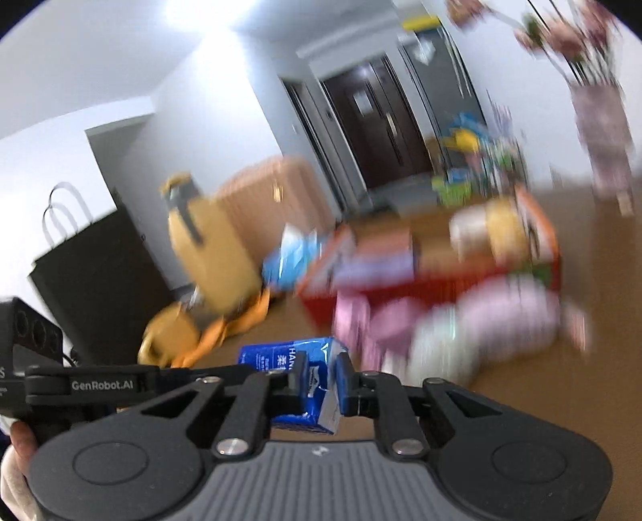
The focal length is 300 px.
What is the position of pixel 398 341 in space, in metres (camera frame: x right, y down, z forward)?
(0.073, 0.051, 0.280)

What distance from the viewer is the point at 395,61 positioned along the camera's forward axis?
3.466 m

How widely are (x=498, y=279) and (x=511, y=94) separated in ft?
5.955

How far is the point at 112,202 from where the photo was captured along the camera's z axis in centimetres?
235.2

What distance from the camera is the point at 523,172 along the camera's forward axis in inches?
63.45

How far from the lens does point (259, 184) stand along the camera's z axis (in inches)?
24.50

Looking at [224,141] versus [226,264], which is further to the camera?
[224,141]

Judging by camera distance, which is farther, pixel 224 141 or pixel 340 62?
pixel 340 62

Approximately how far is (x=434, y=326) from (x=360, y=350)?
9.1 centimetres

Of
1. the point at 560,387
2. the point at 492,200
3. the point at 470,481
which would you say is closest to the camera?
the point at 470,481

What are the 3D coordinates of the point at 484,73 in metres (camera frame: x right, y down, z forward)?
(1.234, -1.641, 1.567)

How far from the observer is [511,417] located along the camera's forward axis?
60mm

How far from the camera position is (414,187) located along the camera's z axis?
13.191 feet

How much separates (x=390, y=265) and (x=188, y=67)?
11.453 feet

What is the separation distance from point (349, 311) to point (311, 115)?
408.4 centimetres

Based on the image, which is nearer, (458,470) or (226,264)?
(458,470)

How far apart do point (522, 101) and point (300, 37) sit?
3.446 m

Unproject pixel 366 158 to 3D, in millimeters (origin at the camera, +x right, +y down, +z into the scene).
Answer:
(723, -2141, 4508)

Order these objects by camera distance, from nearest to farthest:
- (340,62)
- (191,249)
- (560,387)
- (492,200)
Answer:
(560,387) < (492,200) < (191,249) < (340,62)

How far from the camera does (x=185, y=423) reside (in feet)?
0.197

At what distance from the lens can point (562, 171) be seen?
37.90 inches

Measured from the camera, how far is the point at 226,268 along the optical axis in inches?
23.66

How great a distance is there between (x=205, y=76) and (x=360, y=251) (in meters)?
3.185
